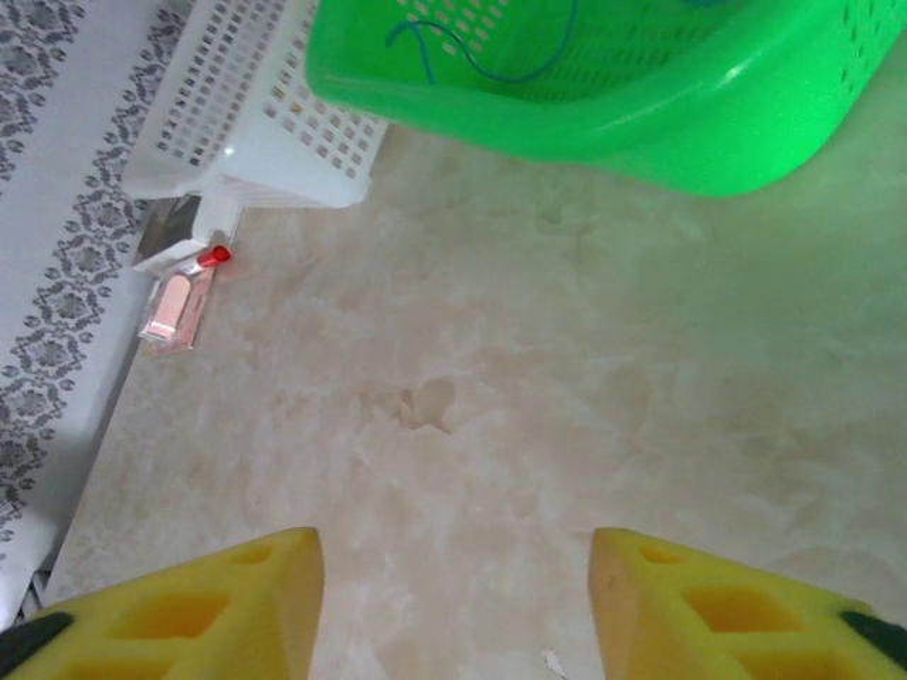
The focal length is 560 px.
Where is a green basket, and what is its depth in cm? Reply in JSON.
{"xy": [710, 99], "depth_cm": 11.3}
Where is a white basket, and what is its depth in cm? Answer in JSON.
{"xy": [237, 126], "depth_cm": 29.0}
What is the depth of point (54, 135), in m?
0.635
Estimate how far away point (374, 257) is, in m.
0.356
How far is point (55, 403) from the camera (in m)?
0.650
